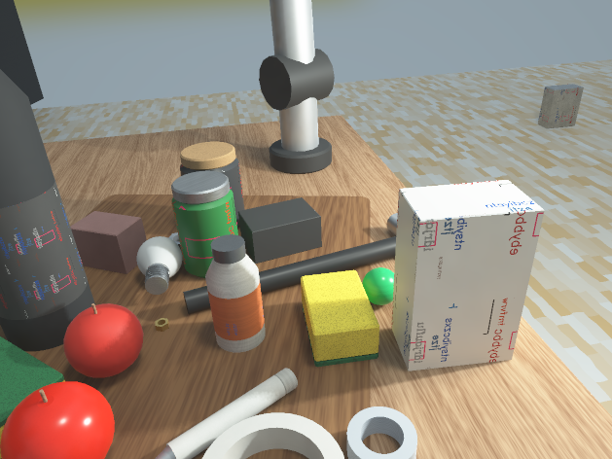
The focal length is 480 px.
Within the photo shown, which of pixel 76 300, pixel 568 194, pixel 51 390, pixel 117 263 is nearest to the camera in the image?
pixel 51 390

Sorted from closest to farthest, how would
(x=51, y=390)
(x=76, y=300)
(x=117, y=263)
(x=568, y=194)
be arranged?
(x=51, y=390)
(x=76, y=300)
(x=117, y=263)
(x=568, y=194)

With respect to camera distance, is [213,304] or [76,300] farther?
[76,300]

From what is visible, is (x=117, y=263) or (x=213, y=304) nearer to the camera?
(x=213, y=304)

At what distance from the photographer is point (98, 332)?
0.41 meters

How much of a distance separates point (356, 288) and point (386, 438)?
0.481 ft

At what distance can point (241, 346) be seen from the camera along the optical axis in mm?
458

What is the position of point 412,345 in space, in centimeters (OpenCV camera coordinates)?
(9.2, 10.1, 41.6)

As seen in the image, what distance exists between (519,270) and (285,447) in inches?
9.12

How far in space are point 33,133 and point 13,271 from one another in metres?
0.12

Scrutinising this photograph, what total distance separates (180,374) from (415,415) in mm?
211

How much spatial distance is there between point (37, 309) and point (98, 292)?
0.10 m

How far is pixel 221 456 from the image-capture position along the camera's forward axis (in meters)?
0.34

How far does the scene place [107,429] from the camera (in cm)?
34.5

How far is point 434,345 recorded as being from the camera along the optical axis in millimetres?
419

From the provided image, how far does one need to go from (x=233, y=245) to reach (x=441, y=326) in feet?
0.63

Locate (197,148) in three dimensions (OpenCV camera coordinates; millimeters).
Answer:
(-147, -110, 649)

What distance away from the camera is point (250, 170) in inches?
34.27

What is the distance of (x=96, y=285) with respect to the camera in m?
0.57

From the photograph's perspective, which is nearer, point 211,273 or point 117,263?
point 211,273

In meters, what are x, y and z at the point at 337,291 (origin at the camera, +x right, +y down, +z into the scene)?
(0.031, 0.061, 0.473)

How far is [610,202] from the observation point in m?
2.34

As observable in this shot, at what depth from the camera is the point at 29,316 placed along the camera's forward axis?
456 mm
